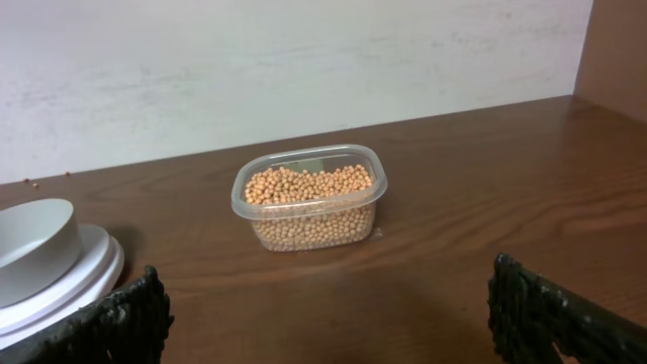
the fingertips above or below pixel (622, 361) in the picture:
Above.
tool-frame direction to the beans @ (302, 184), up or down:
Down.
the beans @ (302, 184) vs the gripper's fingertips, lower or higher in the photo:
Higher.
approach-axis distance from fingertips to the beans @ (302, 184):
26.1 cm.
